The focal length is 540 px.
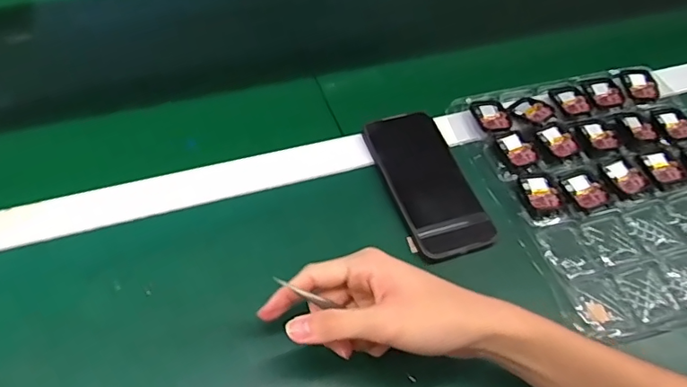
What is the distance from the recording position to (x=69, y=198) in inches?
19.25

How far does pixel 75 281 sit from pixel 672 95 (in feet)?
2.121

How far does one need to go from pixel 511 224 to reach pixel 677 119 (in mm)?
243

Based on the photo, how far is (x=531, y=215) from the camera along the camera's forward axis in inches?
20.46

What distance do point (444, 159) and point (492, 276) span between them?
124 mm

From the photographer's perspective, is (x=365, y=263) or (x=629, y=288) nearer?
(x=365, y=263)

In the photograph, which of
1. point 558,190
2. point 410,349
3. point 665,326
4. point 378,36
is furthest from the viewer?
point 378,36

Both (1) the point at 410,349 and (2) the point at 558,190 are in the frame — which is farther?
(2) the point at 558,190

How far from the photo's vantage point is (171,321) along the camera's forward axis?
0.443m

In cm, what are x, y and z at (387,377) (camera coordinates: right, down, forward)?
(3.4, 14.5, 43.1)

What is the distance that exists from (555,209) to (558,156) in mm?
66

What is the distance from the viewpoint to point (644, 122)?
598mm

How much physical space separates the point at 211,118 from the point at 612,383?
452 millimetres

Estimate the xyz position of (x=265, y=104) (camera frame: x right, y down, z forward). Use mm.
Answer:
(-89, -100, 600)

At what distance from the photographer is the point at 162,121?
1.950ft

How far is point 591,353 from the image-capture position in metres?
0.385

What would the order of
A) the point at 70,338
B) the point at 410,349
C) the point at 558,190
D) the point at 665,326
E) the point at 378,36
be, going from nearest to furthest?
the point at 410,349 < the point at 70,338 < the point at 665,326 < the point at 558,190 < the point at 378,36

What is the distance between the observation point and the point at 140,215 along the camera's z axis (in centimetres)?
48.6

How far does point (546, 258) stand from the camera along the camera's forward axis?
49.6 cm

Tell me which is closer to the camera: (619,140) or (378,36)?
(619,140)

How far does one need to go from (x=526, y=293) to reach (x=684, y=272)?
15.0 centimetres

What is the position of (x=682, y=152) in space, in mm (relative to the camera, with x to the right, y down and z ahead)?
(346, -43, 576)

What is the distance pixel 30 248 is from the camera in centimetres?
45.1
